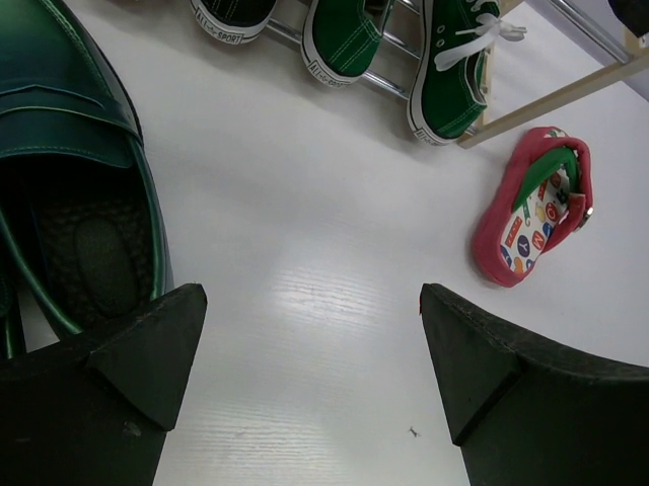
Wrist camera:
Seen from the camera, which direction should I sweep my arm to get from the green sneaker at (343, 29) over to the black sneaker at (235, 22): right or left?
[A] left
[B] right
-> A
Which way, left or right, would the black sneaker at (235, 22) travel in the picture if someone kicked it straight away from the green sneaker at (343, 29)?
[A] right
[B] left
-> B
